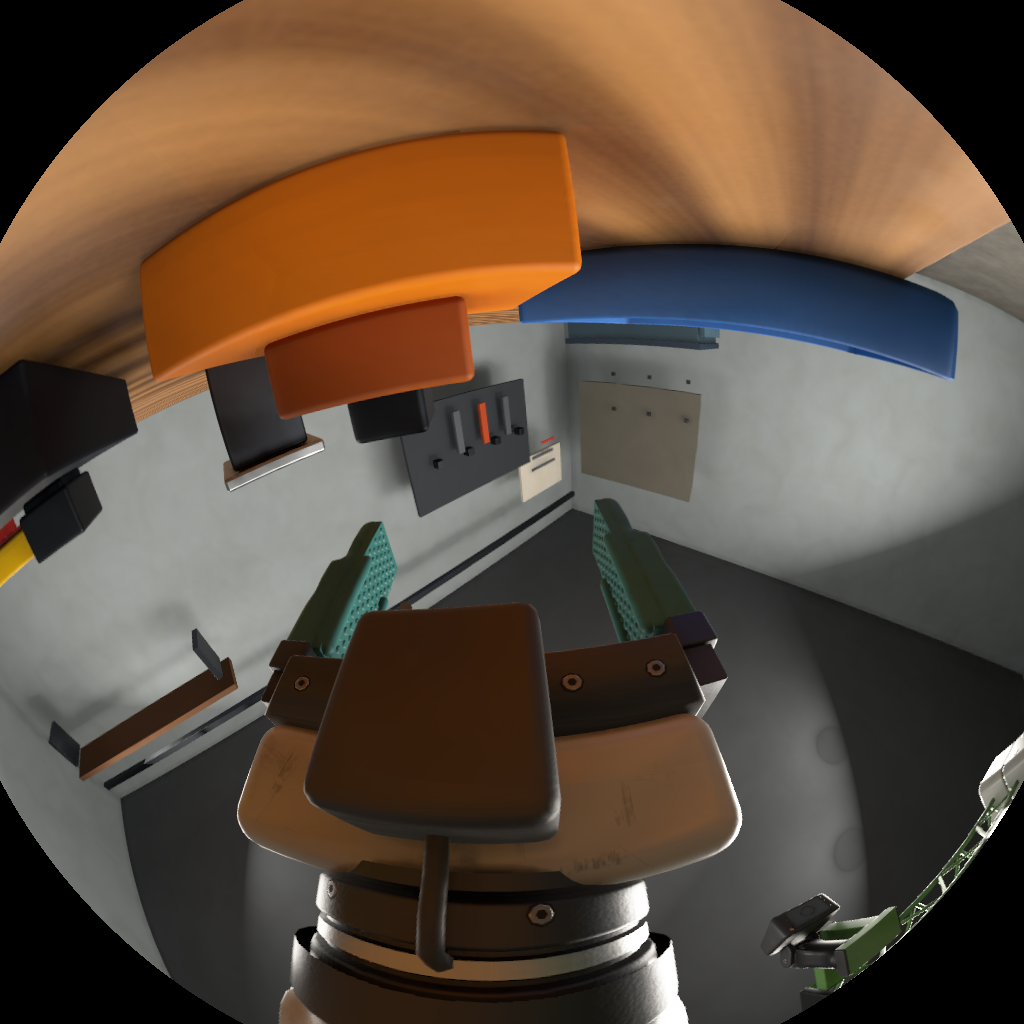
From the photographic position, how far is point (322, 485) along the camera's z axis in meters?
2.028

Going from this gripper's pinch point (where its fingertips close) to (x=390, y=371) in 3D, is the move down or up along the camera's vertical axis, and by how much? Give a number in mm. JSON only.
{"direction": "up", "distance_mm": 42}

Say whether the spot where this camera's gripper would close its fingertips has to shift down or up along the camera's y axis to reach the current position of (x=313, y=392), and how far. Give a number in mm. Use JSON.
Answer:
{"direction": "up", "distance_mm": 39}

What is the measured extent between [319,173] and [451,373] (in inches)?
2.02

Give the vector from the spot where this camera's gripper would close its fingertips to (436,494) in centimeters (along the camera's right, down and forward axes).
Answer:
(-48.9, -12.7, 210.8)

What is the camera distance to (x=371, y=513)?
7.750 feet

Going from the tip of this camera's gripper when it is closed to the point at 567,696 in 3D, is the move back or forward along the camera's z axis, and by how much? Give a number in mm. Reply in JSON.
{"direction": "back", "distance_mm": 97}

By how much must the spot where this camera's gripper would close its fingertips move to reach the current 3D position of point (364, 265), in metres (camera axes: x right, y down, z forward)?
(-0.013, -0.050, -0.115)

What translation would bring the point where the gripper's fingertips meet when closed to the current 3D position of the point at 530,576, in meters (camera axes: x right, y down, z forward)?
(0.187, 0.606, 3.138)

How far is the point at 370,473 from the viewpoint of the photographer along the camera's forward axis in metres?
2.272

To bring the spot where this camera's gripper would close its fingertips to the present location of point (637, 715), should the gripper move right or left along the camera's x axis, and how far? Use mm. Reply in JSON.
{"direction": "right", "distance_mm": 33}

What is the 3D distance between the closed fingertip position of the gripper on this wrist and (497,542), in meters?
2.731

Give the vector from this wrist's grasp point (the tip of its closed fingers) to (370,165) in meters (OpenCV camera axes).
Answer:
(-0.013, -0.068, -0.124)

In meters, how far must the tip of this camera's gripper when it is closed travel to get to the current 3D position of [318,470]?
2.214

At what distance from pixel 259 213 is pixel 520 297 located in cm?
6.8

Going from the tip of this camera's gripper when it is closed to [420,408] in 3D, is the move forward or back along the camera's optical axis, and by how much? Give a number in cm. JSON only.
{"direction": "back", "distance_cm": 7.0}

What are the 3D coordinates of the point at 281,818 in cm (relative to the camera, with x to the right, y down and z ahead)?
(-4.1, 5.5, 3.5)

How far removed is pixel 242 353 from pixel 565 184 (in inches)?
3.12

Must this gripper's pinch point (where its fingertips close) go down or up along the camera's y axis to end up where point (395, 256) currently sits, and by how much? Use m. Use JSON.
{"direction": "up", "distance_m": 0.052}

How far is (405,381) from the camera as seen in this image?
7.1 cm
